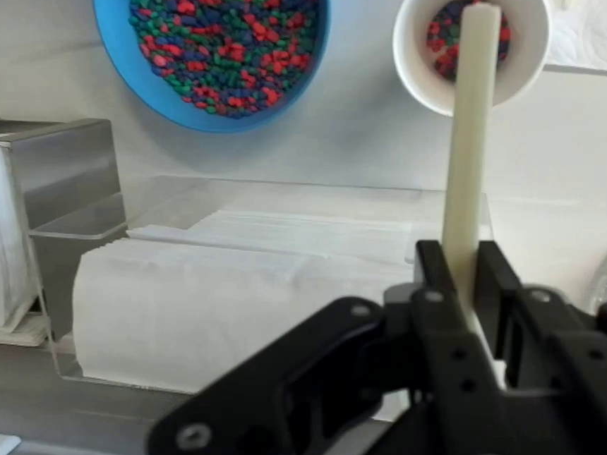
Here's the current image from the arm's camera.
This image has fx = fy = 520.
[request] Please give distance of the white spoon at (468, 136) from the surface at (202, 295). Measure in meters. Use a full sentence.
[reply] In the real scene, the white spoon at (468, 136) and the surface at (202, 295) are separated by 0.204 meters, point to point.
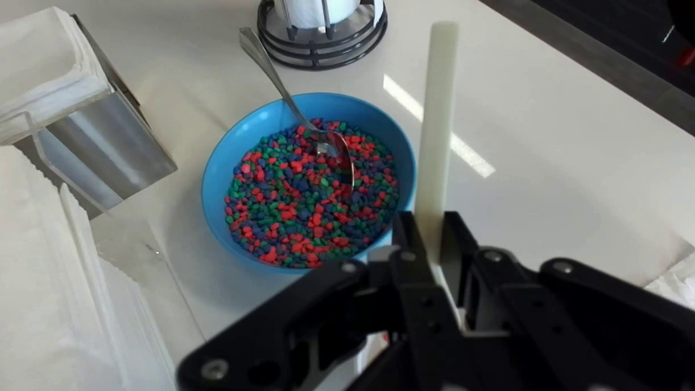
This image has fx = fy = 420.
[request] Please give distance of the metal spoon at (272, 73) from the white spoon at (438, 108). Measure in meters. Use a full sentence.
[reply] In the real scene, the metal spoon at (272, 73) and the white spoon at (438, 108) are separated by 0.270 meters, point to point.
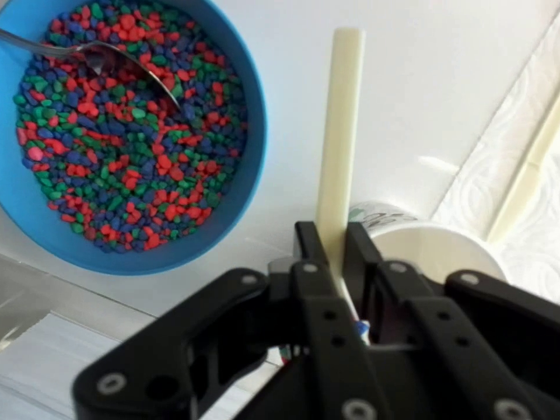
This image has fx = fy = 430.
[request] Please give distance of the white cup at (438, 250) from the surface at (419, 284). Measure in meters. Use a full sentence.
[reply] In the real scene, the white cup at (438, 250) and the surface at (419, 284) are separated by 0.091 meters, point to point.
